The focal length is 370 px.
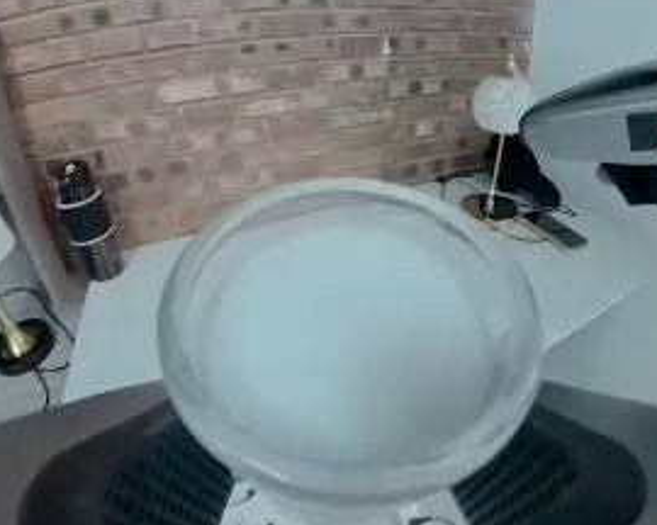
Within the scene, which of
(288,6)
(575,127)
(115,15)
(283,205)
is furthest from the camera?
(288,6)

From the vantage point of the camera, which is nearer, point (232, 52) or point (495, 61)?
point (232, 52)

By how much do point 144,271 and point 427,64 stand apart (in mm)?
844

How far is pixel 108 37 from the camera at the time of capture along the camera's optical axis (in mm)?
564

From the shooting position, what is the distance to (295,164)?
2.826ft

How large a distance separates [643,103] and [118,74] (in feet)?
2.636

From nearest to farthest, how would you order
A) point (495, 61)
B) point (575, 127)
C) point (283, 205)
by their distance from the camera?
point (283, 205) < point (575, 127) < point (495, 61)

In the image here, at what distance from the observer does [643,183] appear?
0.579 ft

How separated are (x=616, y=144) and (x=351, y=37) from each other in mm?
751

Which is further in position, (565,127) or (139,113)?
(139,113)

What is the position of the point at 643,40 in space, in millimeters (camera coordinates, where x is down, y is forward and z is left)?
(-511, 620, -780)

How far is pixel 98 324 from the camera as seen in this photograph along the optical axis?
2.043 ft

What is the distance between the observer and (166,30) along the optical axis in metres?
0.597

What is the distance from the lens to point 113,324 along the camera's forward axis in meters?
0.627

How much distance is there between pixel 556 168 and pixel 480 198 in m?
0.333

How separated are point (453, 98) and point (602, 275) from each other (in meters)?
0.597

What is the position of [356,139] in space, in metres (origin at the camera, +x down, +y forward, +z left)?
(-0.309, 0.885, -0.071)

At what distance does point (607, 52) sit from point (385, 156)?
674 mm

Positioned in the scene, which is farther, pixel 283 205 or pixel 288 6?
pixel 288 6

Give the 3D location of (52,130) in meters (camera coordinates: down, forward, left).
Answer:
(-0.251, 0.618, 0.571)

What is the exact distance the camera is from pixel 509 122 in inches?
25.18

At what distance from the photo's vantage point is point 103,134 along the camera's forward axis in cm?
66.5

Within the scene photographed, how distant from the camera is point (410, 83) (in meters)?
0.848
